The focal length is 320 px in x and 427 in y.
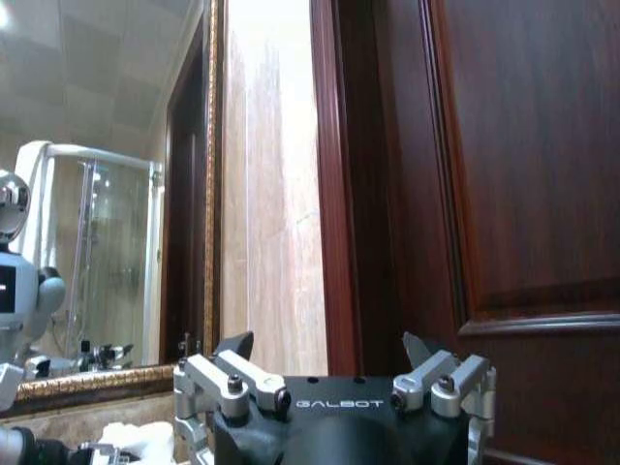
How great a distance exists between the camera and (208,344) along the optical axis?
0.769 m
